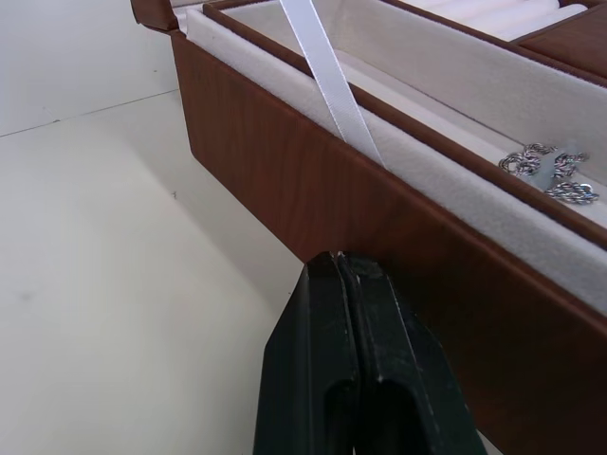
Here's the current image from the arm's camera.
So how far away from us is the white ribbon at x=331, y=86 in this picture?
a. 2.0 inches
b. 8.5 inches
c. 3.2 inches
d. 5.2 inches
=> c.
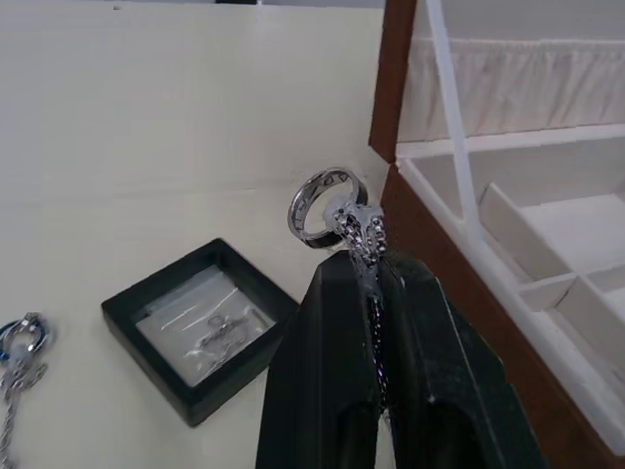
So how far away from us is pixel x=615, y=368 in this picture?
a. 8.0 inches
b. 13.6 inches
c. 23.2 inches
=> a.
